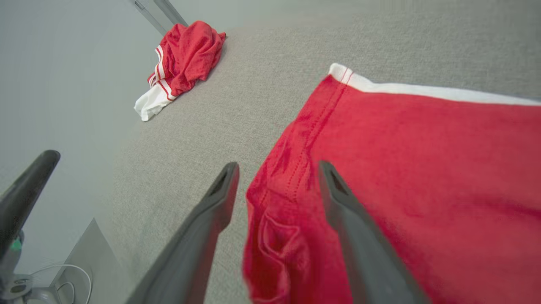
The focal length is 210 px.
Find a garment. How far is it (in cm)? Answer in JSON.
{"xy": [188, 50], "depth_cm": 36.3}
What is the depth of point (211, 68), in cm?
37.3
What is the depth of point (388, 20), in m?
0.231
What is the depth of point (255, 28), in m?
0.393
